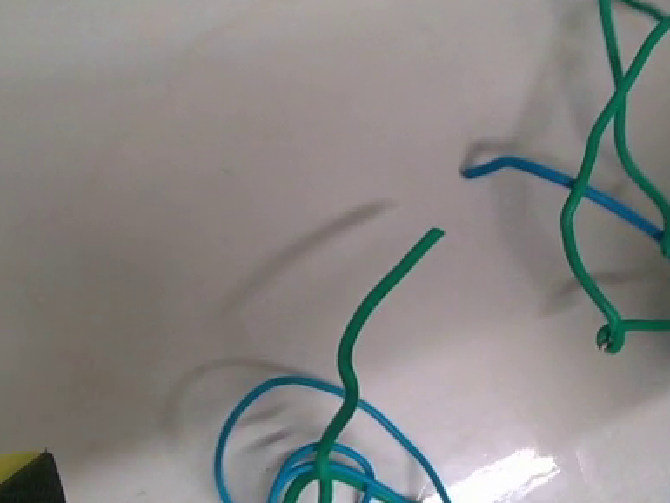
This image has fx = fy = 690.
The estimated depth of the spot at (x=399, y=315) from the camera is 0.169 m.
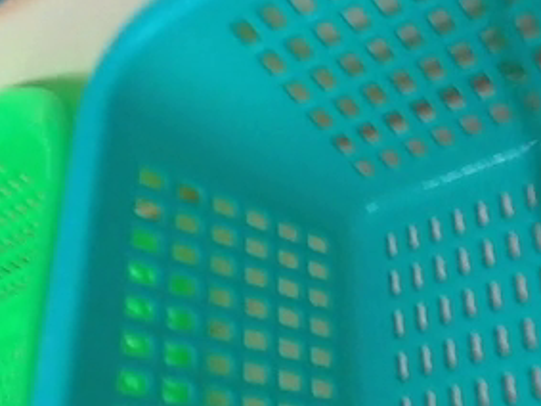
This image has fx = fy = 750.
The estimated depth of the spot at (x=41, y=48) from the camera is 0.279 m.
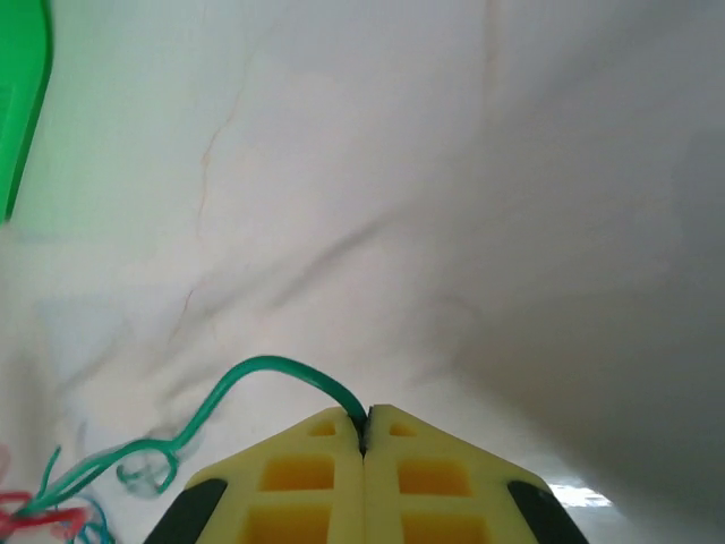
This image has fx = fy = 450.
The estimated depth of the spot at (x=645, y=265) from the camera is 0.077 m.
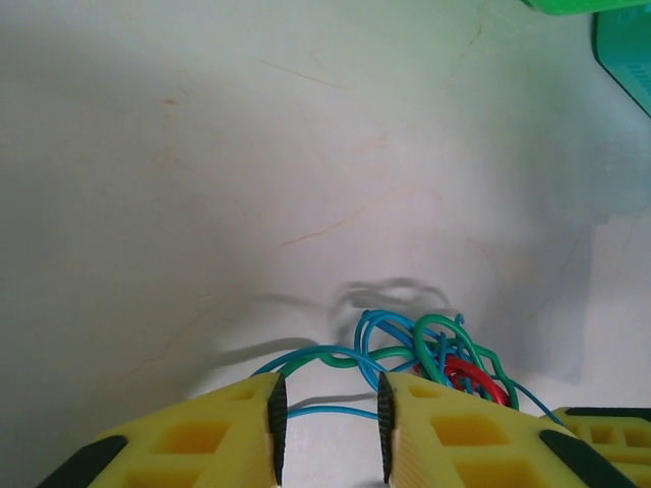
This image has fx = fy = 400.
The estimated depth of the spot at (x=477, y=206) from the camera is 0.178 m.
